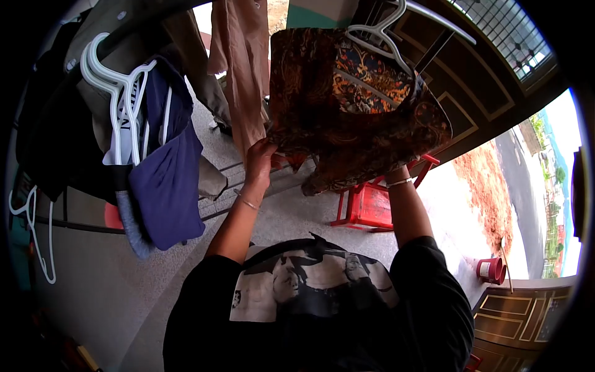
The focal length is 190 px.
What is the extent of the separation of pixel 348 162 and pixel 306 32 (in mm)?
296

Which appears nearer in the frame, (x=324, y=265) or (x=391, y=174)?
(x=324, y=265)

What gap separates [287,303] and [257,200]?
0.23m

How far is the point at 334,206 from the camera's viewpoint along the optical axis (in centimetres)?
147.6

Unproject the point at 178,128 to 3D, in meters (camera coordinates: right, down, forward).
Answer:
(-0.199, -0.111, 0.260)

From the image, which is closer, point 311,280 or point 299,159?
point 311,280

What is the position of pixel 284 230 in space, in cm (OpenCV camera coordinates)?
(-9.1, 26.7, 138.6)

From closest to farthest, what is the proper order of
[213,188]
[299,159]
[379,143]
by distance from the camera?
[379,143]
[299,159]
[213,188]

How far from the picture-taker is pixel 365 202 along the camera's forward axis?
1160mm

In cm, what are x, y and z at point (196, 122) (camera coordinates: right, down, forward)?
(-91.5, -65.5, 146.7)

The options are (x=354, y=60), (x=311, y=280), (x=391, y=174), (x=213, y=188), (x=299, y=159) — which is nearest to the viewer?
(x=311, y=280)

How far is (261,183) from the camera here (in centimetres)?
38.4

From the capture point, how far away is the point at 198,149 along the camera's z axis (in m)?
0.37

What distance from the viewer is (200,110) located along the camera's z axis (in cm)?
154.2

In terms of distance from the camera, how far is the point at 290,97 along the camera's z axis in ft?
1.23

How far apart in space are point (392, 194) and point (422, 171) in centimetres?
78.3

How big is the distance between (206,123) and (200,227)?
1.51 metres

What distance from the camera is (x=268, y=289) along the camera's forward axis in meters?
0.23

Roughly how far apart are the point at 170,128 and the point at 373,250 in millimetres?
1559

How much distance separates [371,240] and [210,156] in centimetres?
148.0

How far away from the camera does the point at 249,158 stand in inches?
15.70

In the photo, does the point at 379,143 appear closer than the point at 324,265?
No

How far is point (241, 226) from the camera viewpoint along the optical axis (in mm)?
360
